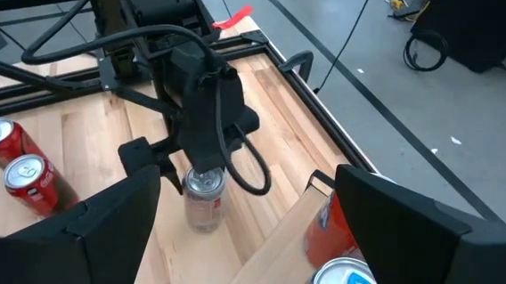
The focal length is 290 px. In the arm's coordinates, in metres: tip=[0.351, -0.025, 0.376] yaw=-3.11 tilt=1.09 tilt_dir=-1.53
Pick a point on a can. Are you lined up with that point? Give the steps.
Can: at (203, 185)
Spot straight below the gripper: below the picture
Gap right in the picture ≈ -0.039 m
Gap up in the picture ≈ 0.147 m
Picture right, in the arm's axes = (cos(yaw), sin(yaw)) = (cos(-3.11), sin(-3.11)) = (-1.000, -0.032)
Picture up, in the arm's axes = (-sin(yaw), cos(yaw)) = (0.032, -1.000)
Move = gap right * picture right + gap up * picture up = -0.039 * (-1.000, -0.032) + 0.147 * (0.032, -1.000) = (0.044, -0.146) m
New position = tip + move = (0.351, -0.025) + (0.044, -0.146) = (0.395, -0.171) m
Distance to move = sqrt(0.044^2 + (-0.146)^2) = 0.152 m
Lined up (within 0.02 m)? 0.152 >= 0.02, so no
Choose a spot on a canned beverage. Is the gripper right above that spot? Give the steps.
Canned beverage: at (35, 182)
Spot straight below the gripper: below the picture
Gap right in the picture ≈ -0.275 m
Gap up in the picture ≈ 0.146 m
Picture right, in the arm's axes = (cos(yaw), sin(yaw)) = (cos(-3.11), sin(-3.11)) = (-1.000, -0.032)
Picture up, in the arm's axes = (-sin(yaw), cos(yaw)) = (0.032, -1.000)
Move = gap right * picture right + gap up * picture up = -0.275 * (-1.000, -0.032) + 0.146 * (0.032, -1.000) = (0.280, -0.137) m
New position = tip + move = (0.351, -0.025) + (0.280, -0.137) = (0.631, -0.162) m
Distance to move = sqrt(0.280^2 + (-0.137)^2) = 0.312 m
Lined up (within 0.02 m)? 0.312 >= 0.02, so no
